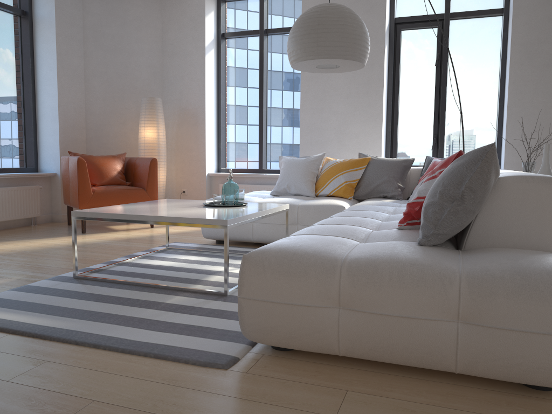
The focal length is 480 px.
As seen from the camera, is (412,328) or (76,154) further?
(76,154)

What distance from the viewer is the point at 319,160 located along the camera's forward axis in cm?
476

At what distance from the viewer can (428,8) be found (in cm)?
569

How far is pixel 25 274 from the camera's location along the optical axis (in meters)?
3.19

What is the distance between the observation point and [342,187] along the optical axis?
4454 millimetres

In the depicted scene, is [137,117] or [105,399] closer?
[105,399]

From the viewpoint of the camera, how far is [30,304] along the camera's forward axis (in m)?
2.49

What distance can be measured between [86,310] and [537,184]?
2.16m

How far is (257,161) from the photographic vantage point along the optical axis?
6.61 meters

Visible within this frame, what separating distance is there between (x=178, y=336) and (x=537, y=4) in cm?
497

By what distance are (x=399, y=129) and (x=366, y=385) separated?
185 inches

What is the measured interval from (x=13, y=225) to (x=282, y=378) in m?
4.68

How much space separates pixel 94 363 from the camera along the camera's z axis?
1.82 meters

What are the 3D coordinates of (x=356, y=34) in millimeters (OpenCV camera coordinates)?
(540, -1163, 3228)

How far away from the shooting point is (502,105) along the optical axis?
5404 millimetres

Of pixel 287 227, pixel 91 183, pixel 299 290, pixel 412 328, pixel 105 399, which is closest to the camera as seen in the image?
pixel 105 399

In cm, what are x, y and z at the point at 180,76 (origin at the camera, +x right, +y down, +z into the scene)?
(-127, -174, 637)

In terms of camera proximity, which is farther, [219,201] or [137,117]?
[137,117]

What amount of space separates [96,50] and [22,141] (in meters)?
1.46

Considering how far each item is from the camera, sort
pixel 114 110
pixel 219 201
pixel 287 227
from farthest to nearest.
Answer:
1. pixel 114 110
2. pixel 287 227
3. pixel 219 201

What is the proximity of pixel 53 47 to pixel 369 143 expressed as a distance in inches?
153

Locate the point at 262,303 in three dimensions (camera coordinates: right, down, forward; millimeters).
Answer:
(-51, 374, 1856)

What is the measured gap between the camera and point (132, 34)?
6.26 metres
